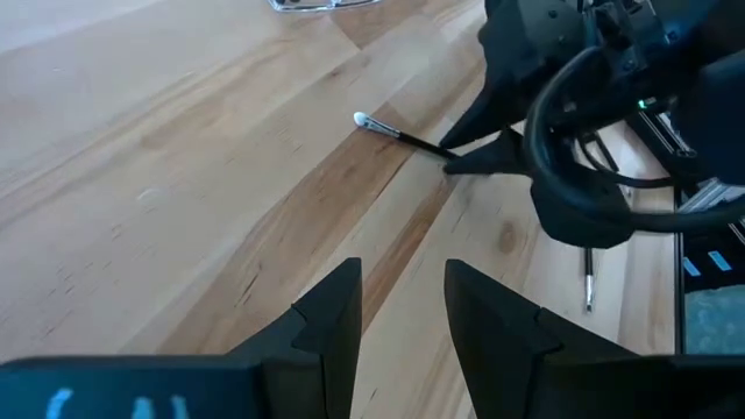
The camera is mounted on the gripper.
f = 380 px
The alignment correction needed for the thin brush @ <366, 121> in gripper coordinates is 18mm left and 24mm up.
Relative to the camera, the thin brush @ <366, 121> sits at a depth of 280mm.
